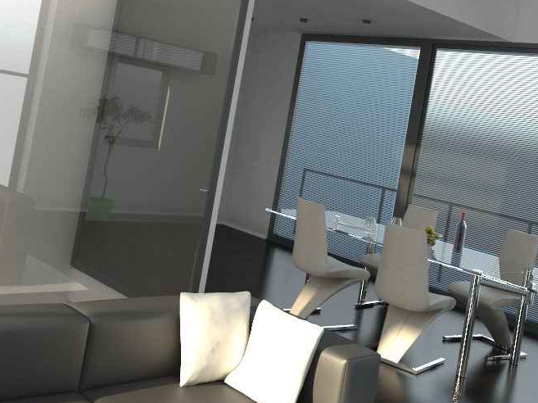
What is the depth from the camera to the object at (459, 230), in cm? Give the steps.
Edges: (464, 211), (456, 253)
Actual span across the line of sight: about 33.8 cm
Span in pixels = sqrt((464 - 456)^2 + (253 - 211)^2) = 43 px
Focal length: about 730 px
Depth = focal length * actual span / span in pixels = 730 * 33.8 / 43 = 573.8 cm
